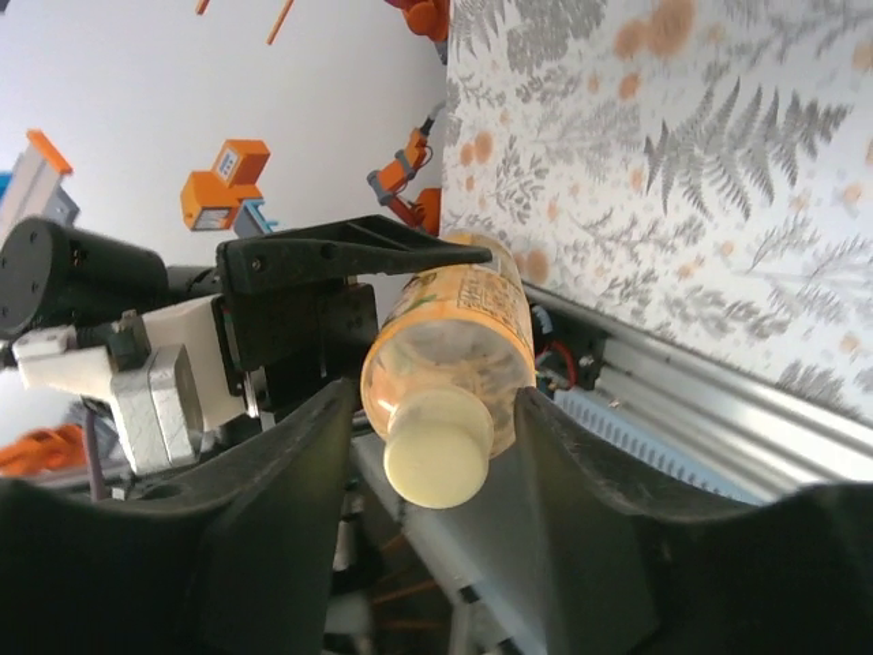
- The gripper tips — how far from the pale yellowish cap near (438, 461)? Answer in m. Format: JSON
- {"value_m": 0.019}
